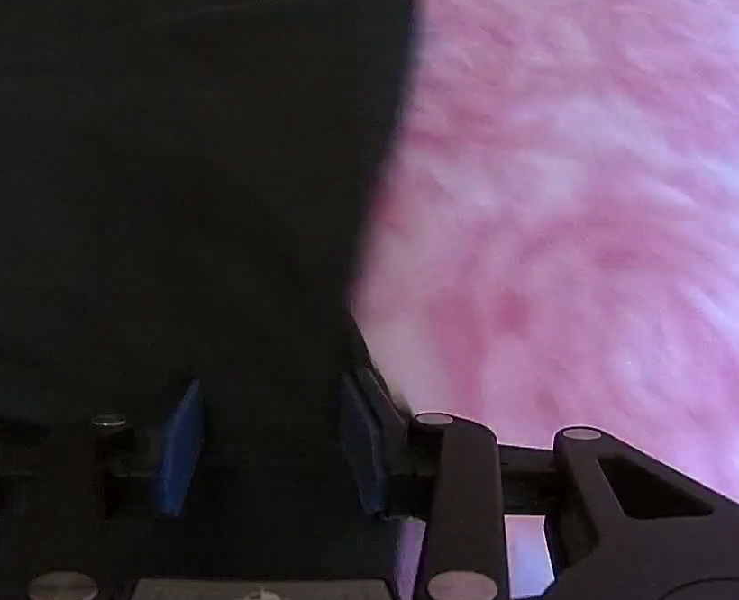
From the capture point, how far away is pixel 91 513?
70 mm

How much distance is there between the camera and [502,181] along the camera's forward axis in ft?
0.655

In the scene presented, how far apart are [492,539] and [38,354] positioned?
12.2 centimetres

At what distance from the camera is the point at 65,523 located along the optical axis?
0.219ft

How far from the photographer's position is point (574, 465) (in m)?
0.088

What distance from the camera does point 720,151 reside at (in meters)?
0.212

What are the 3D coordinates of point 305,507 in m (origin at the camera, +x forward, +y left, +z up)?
(0.137, 0.013, -0.044)

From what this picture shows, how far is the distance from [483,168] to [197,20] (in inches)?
4.02

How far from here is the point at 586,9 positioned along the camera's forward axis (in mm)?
247

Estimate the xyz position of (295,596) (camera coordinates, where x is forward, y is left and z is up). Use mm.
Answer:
(59, 6, -28)

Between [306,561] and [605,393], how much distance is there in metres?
0.085

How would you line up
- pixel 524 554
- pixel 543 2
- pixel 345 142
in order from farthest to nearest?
pixel 543 2, pixel 345 142, pixel 524 554

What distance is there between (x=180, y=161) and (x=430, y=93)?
0.089 meters

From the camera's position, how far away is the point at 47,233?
0.527 feet

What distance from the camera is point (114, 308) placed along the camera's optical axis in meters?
0.155

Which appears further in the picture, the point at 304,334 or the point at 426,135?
the point at 426,135

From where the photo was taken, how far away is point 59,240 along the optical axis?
0.161 meters

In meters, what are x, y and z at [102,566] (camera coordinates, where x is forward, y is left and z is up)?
(0.060, 0.026, -0.028)

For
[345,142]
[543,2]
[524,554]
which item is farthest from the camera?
[543,2]

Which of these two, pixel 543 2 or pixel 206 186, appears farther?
pixel 543 2

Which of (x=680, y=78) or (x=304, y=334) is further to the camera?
(x=680, y=78)

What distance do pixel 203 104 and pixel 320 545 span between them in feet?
0.404

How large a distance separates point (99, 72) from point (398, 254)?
0.108m
